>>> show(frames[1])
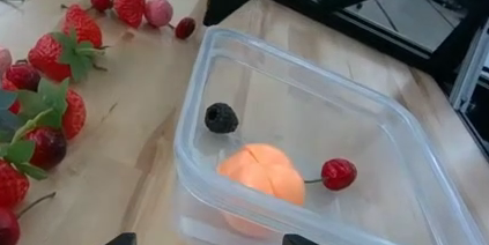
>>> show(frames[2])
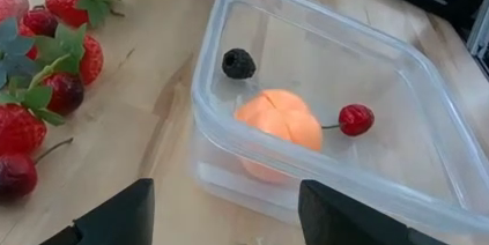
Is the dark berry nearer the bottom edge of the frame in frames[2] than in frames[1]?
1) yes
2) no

2

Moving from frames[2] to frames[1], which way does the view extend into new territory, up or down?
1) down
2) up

2

